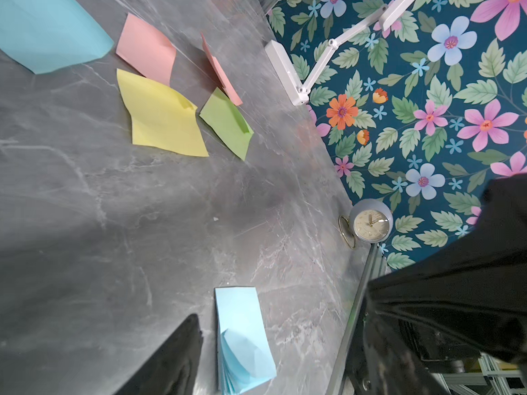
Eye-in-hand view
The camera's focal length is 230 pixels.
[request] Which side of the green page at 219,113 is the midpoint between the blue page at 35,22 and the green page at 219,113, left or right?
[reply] Left.
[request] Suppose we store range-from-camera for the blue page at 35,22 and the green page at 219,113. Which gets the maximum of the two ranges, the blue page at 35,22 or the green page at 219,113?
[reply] The green page.
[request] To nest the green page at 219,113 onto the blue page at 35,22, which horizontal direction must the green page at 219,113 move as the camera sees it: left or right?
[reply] Left.
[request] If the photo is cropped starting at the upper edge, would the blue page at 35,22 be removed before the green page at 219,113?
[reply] Yes.
